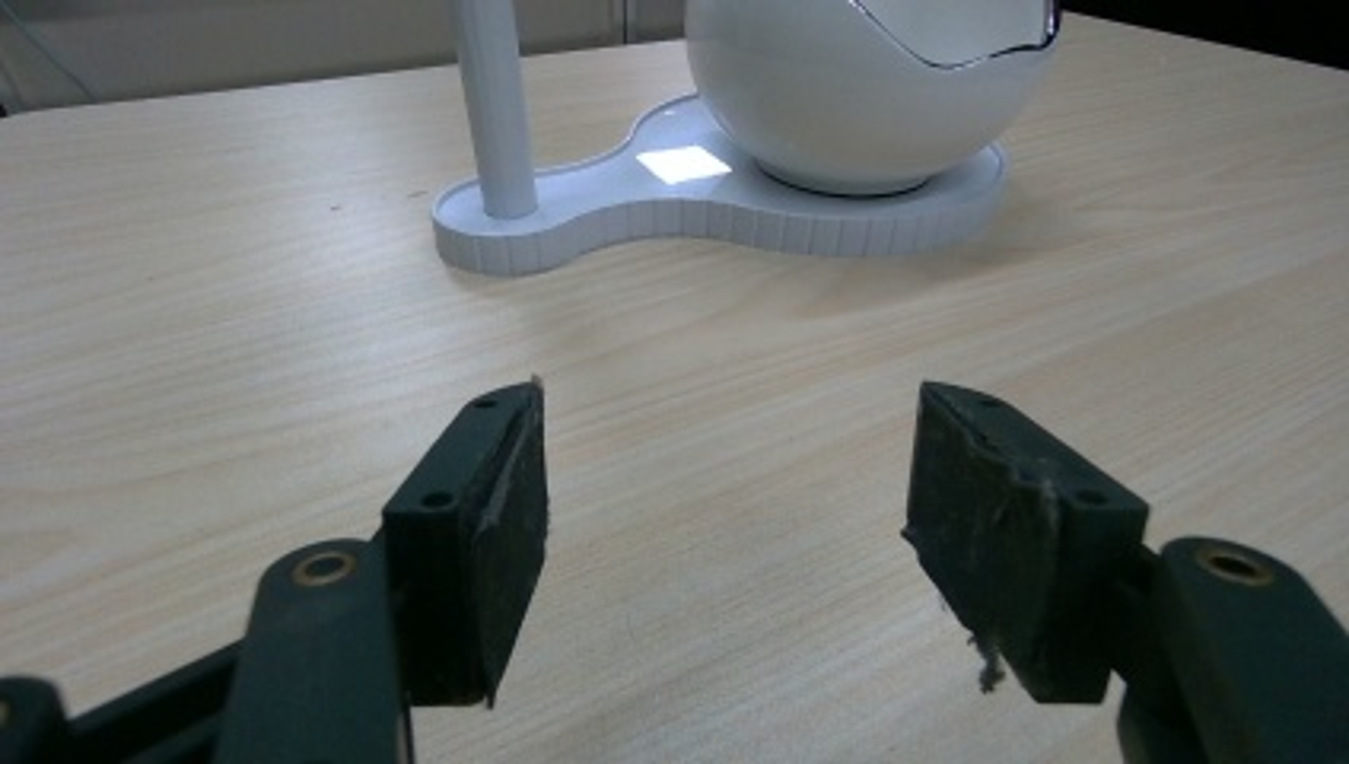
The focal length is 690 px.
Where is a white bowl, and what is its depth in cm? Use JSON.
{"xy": [860, 90], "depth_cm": 21.9}
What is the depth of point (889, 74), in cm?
21.4
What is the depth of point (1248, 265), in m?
0.260
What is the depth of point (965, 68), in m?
0.214
